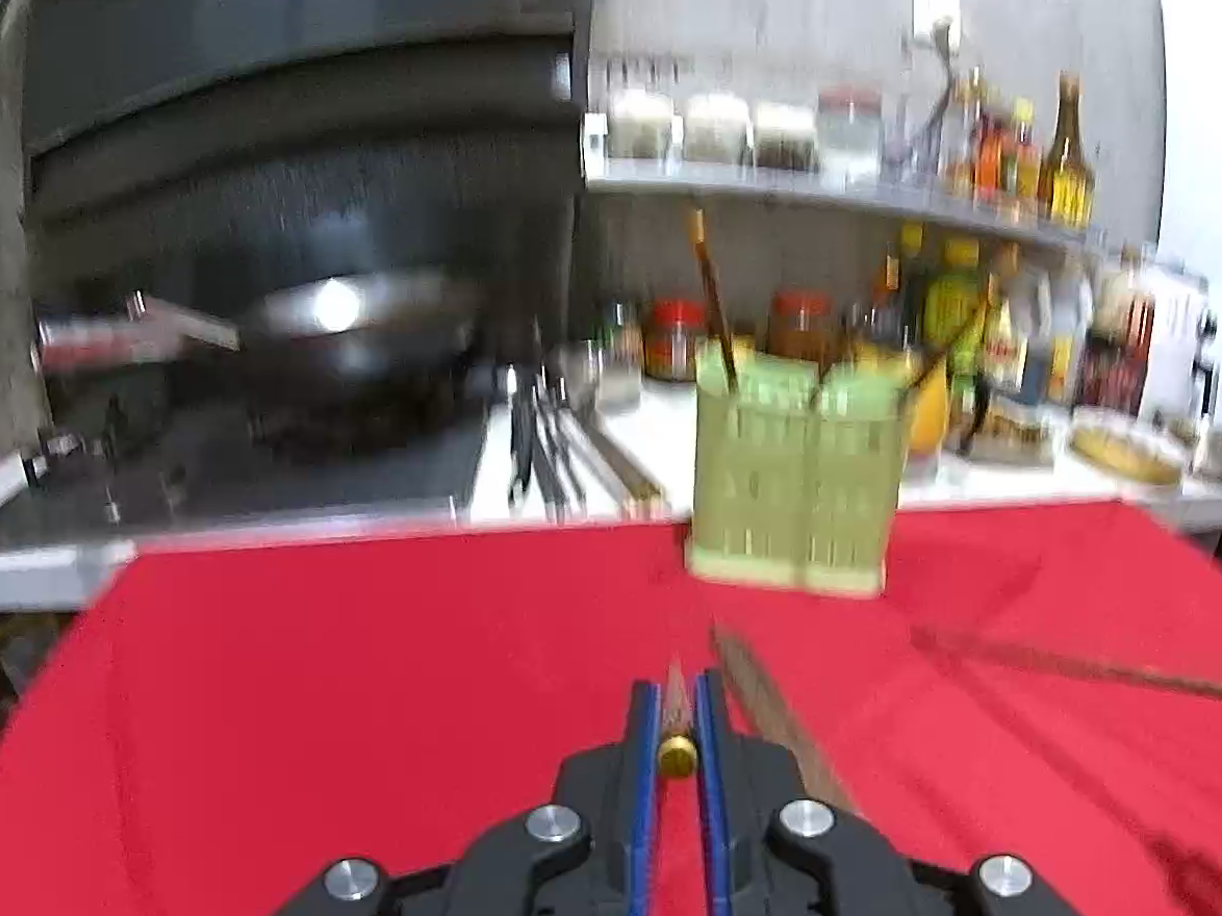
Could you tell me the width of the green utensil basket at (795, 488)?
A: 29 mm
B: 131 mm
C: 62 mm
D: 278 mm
B
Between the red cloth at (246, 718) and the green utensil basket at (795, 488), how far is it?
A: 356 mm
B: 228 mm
A
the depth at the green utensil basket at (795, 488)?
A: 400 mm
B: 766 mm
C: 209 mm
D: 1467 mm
A
